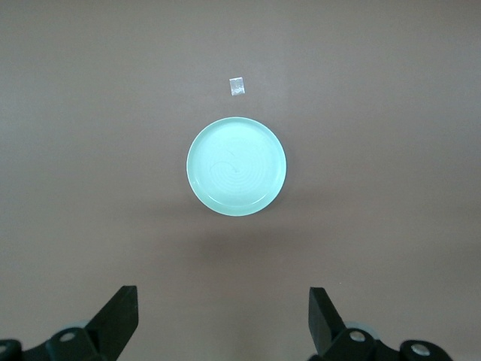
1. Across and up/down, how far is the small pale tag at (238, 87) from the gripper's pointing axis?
Go 2 mm to the right and 205 mm up.
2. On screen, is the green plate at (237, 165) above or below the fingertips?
The green plate at (237, 165) appears above the fingertips in the picture.
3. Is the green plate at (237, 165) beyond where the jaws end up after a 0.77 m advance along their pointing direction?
no
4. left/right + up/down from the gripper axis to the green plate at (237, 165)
The sideways and vertical offset from the gripper's axis to the green plate at (237, 165) is 1 mm to the left and 62 mm up.
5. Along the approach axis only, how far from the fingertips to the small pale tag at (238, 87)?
389 mm in the pointing direction.
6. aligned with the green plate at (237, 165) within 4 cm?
no
